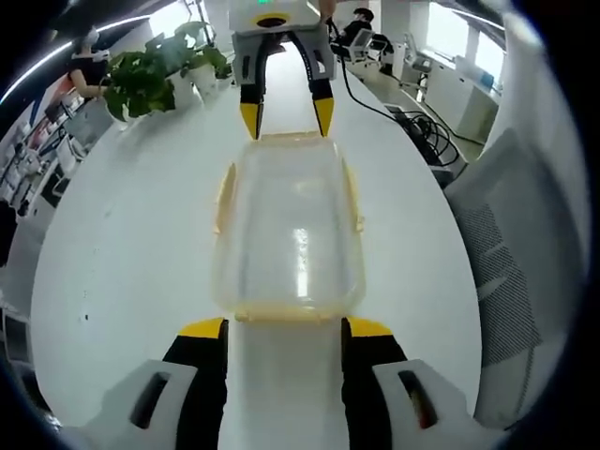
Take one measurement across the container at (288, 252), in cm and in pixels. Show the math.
Actual span: about 17.1 cm
Edges: (216, 226), (361, 226)
Span in the image = 361 - 216 = 145 px
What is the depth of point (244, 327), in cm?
17.5
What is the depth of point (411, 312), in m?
0.168
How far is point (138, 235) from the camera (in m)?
0.238
